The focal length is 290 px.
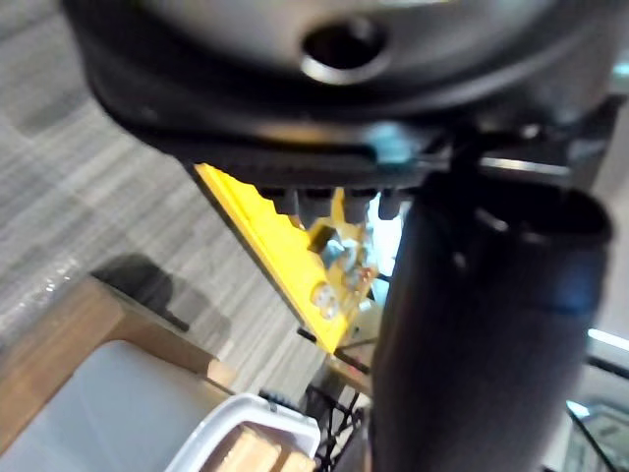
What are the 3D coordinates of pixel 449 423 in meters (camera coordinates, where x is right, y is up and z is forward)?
(0.023, -0.032, 0.055)

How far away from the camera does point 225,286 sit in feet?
3.448

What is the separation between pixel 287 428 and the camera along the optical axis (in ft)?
1.649

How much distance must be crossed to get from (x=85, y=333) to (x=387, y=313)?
0.700 m

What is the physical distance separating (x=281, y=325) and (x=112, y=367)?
1026 mm

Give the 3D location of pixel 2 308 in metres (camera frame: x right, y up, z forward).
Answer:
(-0.633, -0.105, 0.556)

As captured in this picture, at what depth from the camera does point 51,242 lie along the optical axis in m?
0.588

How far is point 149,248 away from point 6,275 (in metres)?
0.269

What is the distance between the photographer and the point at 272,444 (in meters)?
0.463

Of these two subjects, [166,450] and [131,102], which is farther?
[166,450]

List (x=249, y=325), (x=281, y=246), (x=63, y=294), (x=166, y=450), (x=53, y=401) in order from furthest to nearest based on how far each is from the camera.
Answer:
(x=249, y=325) → (x=281, y=246) → (x=63, y=294) → (x=53, y=401) → (x=166, y=450)

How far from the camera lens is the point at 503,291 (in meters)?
0.046

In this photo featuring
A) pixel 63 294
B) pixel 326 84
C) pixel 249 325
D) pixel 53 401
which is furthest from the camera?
pixel 249 325

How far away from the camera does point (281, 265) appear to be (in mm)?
901

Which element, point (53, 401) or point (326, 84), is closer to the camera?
point (326, 84)

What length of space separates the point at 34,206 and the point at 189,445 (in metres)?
0.534

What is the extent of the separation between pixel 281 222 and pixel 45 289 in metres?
0.530

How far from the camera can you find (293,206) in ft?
0.313

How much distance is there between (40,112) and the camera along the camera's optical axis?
508 mm

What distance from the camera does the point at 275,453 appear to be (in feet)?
1.528

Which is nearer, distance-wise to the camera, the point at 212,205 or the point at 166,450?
the point at 166,450

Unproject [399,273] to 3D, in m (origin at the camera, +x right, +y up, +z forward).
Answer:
(0.015, -0.004, 0.061)

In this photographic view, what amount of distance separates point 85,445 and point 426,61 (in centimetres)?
61.6
